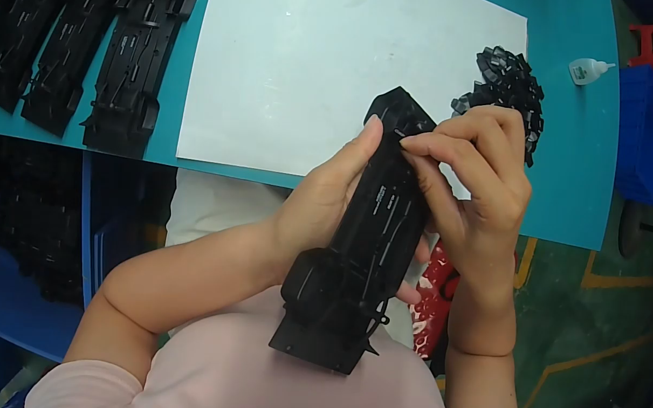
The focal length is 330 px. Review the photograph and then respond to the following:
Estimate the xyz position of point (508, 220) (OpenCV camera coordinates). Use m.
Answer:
(0.103, 0.010, 0.169)

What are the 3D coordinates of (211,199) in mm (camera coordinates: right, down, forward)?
(-141, -5, 394)

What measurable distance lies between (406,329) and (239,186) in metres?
0.31

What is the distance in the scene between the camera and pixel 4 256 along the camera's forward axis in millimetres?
671

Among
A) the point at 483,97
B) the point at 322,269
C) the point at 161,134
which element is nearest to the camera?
the point at 322,269

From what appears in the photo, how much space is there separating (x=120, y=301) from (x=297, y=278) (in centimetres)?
17.1

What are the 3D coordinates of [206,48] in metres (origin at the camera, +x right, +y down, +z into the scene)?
(-0.115, -0.155, 0.288)

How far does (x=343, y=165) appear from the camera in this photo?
0.633 ft

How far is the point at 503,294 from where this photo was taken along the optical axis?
227 mm

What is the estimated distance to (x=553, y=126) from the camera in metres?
0.36

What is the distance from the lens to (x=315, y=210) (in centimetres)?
18.7

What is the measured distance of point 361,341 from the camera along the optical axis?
0.691 feet

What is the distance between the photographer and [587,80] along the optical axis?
33.2 cm

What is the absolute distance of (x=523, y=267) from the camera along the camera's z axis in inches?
50.67

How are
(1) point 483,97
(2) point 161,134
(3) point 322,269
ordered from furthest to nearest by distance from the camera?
(1) point 483,97 → (2) point 161,134 → (3) point 322,269

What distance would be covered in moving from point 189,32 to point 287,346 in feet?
0.98

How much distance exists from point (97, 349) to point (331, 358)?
19.0 cm

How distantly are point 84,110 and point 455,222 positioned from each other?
13.86 inches

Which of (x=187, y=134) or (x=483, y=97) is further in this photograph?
(x=483, y=97)

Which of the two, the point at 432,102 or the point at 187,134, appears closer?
the point at 187,134

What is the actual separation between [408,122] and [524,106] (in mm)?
204

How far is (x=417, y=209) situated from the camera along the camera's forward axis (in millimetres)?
230
